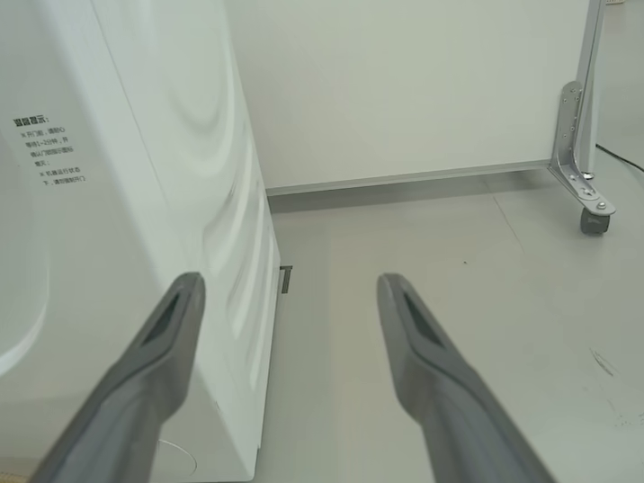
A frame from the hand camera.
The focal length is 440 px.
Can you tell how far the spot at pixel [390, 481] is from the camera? 485 mm
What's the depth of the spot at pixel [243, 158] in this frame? 581 mm
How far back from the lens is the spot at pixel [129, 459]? 60 mm
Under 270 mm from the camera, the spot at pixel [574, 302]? nope
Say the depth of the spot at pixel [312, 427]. 543 mm
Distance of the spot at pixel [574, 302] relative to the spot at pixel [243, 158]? 519 mm
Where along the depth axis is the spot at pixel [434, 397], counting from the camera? 76 mm
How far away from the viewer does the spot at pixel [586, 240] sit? 786 mm
